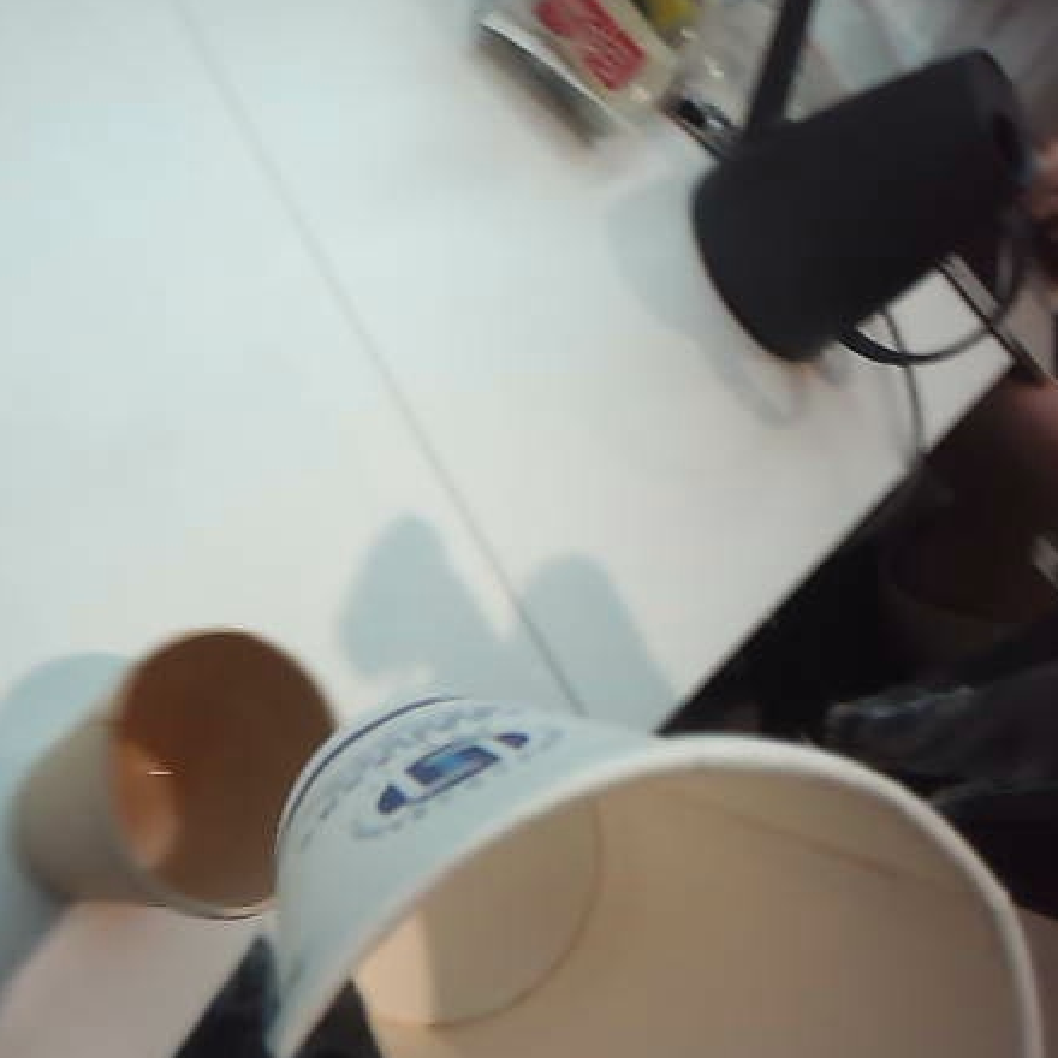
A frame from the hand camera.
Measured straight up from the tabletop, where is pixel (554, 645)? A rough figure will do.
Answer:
0 inches
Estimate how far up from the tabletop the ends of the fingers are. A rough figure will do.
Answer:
10 inches
